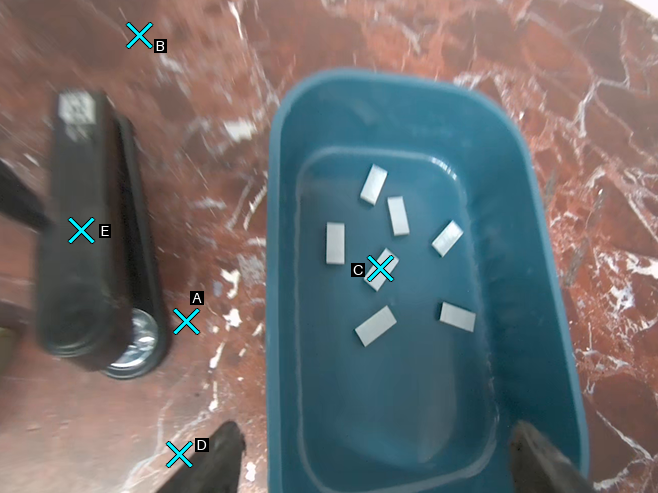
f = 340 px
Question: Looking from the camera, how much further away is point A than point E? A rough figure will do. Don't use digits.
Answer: two inches

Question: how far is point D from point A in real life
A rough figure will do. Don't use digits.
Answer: three inches

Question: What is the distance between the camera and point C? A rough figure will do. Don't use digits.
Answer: nine inches

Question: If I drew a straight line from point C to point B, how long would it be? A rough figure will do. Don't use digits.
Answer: nine inches

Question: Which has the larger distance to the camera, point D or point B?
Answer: point B

